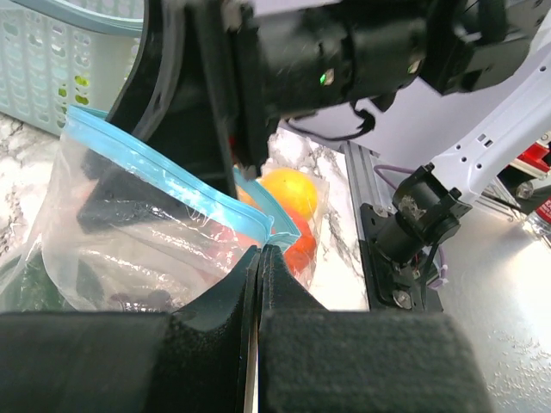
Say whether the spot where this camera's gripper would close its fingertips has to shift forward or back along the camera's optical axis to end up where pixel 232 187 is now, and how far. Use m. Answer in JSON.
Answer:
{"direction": "forward", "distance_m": 0.023}

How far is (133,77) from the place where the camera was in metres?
0.187

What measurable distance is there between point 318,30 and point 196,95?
71 mm

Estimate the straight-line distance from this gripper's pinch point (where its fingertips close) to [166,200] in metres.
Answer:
0.051

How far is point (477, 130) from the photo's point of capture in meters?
0.395

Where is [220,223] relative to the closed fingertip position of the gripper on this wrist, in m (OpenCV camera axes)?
(-0.019, -0.013, 0.006)

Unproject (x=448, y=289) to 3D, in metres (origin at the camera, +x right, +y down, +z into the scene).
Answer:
(0.265, 0.123, 0.523)

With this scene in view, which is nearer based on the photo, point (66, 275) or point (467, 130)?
point (66, 275)

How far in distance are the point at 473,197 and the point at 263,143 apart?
33.7 centimetres

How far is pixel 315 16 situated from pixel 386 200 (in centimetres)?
51.3

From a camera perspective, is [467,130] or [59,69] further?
[467,130]

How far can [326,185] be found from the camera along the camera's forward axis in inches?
23.21

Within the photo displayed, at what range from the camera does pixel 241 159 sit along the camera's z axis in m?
0.182

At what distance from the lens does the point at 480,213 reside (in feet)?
2.565

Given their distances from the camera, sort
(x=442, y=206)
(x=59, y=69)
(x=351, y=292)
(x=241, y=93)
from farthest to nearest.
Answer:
(x=351, y=292), (x=442, y=206), (x=59, y=69), (x=241, y=93)

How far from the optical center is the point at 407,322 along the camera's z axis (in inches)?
1.28

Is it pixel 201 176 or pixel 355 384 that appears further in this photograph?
pixel 201 176

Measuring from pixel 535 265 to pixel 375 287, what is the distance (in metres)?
0.485

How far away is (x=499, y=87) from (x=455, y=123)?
3.76 inches

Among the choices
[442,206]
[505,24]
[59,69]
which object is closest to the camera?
[505,24]

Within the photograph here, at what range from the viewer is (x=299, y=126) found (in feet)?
2.319

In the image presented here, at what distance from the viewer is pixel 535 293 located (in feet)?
2.046

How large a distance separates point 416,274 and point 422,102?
1.177 feet

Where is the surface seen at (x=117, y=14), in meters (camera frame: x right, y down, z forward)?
(-0.221, -0.270, 0.458)

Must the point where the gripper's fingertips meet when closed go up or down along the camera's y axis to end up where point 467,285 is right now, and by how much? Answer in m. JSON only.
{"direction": "down", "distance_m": 0.104}

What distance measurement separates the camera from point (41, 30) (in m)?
0.309

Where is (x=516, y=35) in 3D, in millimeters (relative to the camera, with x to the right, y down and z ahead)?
(135, -100, 190)
